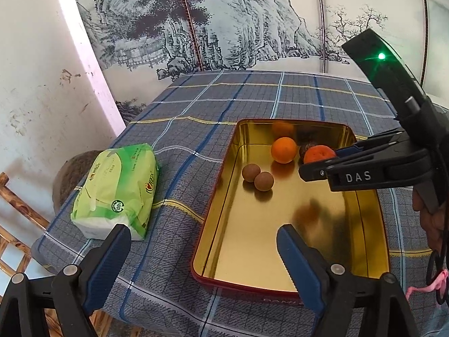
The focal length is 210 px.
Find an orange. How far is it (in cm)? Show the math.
Position in the image: (284, 147)
Edge pixels: (284, 136), (284, 163)
Apparent span = 163 - 136 = 27 px
True span ≈ 3.7 cm
Distance = focal length · true span / apparent span = 210 · 3.7 / 27 = 28.8 cm
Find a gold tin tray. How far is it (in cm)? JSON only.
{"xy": [235, 255], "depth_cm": 20.5}
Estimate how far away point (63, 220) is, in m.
0.288
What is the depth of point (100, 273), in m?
0.071
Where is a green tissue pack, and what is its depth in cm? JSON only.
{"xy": [116, 193], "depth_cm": 23.4}
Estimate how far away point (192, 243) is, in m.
0.215
